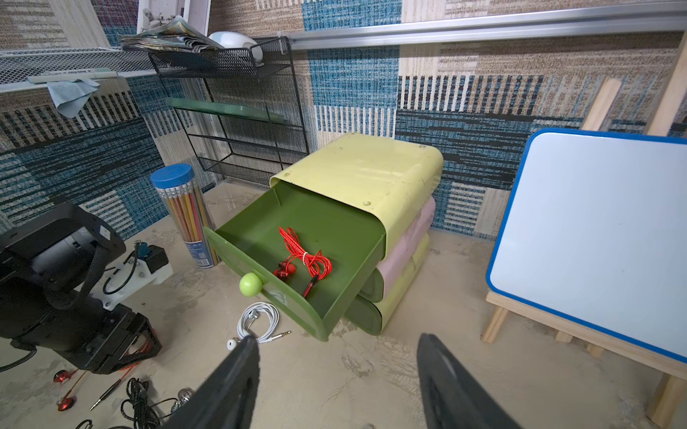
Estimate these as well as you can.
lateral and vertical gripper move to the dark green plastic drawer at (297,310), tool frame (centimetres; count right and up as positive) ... -4.2, -9.5
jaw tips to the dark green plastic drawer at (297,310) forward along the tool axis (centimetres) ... 10.6
